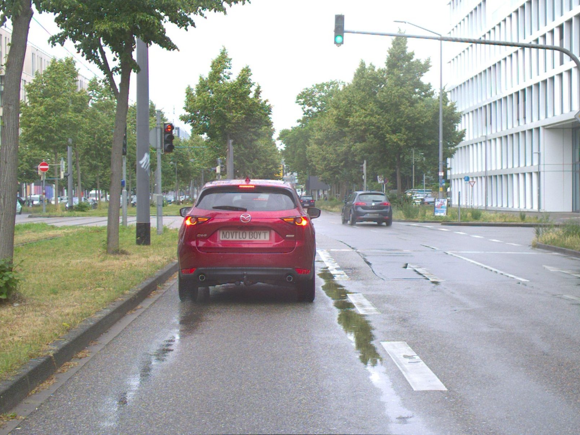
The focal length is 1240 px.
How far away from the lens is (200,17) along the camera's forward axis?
22776 millimetres

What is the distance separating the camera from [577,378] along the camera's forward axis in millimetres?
10217

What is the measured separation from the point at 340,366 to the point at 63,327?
300 cm

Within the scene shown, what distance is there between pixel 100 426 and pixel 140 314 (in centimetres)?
700

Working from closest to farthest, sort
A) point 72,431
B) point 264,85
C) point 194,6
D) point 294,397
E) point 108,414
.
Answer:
1. point 72,431
2. point 108,414
3. point 294,397
4. point 194,6
5. point 264,85

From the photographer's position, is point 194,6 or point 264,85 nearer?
point 194,6

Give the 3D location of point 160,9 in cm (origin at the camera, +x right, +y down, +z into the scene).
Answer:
(-237, -377, 2274)

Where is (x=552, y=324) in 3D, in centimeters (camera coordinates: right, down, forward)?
(304, 122, 1434)

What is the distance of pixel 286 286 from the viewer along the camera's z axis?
1637 cm

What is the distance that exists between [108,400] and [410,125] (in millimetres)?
69707

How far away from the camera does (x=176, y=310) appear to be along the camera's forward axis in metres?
15.7

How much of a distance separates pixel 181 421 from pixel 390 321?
6.62 m

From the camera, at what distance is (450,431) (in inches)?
313

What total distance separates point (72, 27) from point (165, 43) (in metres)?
3.38

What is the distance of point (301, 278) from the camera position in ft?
53.1

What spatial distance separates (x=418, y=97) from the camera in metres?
77.7

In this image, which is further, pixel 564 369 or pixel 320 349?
pixel 320 349

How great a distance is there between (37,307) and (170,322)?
1.52 m

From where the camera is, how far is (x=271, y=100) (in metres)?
79.0

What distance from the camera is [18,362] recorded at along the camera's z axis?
933 cm

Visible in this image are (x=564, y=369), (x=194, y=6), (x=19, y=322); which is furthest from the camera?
(x=194, y=6)

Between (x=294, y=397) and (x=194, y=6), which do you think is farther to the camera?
(x=194, y=6)

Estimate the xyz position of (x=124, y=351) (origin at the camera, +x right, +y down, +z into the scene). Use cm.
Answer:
(-152, 123, 1147)
